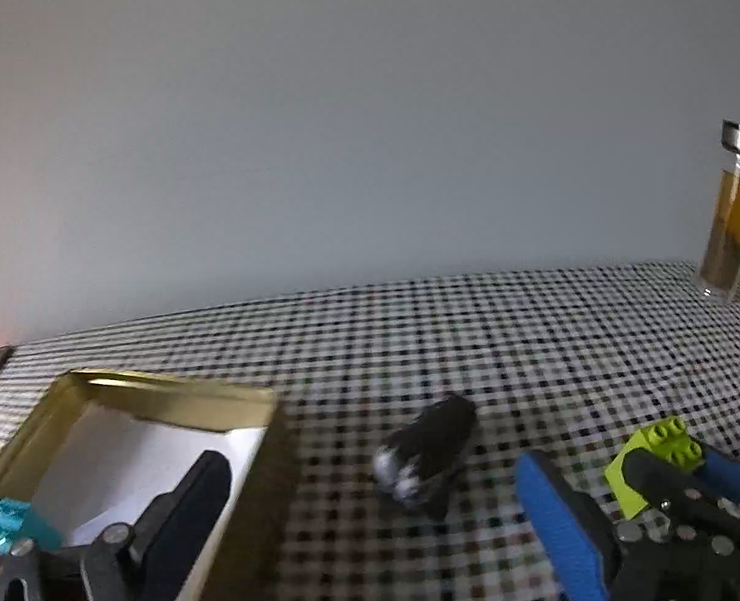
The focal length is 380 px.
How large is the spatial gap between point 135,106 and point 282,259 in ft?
0.712

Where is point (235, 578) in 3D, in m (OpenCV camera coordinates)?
(-0.051, 0.102, 0.106)

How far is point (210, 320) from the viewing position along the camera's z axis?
33.1 centimetres

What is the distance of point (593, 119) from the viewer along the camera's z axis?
28.3 cm

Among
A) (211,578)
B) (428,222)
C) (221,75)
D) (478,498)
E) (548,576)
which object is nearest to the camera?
(211,578)

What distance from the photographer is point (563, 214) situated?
1.082 feet

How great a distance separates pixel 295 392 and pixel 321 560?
118mm

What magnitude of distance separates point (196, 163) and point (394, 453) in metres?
0.302

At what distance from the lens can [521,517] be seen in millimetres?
146

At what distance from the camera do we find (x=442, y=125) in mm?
301

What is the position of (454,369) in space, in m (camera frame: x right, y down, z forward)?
(0.056, 0.045, 0.243)

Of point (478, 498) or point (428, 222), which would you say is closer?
point (478, 498)

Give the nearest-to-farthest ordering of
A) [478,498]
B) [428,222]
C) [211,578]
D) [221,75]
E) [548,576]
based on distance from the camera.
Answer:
[211,578], [548,576], [478,498], [221,75], [428,222]

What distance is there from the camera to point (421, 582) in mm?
125

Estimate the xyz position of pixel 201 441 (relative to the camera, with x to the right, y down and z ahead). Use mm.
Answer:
(-100, 81, 195)

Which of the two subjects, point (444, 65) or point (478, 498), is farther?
point (444, 65)

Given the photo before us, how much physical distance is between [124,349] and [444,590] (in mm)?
335

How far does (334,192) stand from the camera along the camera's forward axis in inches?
13.10

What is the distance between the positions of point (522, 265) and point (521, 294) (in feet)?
0.179

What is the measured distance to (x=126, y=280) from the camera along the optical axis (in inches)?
13.88

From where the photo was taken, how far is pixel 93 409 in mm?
215

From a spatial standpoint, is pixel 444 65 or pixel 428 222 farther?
pixel 428 222

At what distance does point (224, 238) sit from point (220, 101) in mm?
133
